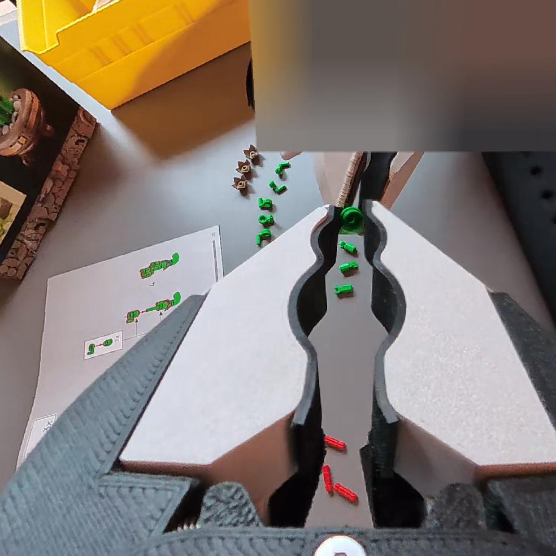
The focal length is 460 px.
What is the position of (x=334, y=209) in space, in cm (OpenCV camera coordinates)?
(1.6, -2.0, 12.5)

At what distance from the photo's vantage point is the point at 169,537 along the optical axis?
5.8 cm

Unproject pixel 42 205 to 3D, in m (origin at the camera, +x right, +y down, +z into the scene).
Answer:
(-0.224, -0.074, 0.487)

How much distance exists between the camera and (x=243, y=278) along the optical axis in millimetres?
104

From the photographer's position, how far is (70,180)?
50.8cm

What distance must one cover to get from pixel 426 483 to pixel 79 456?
0.05 metres

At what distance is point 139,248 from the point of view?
44.8 centimetres

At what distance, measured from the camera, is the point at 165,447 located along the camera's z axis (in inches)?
2.84

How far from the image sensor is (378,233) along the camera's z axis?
0.376ft

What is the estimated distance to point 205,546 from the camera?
0.184 ft

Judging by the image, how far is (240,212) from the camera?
16.54 inches

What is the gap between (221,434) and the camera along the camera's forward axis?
0.07m

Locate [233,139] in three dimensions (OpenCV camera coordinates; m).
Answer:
(-0.041, -0.139, 0.456)

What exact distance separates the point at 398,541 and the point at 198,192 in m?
0.42
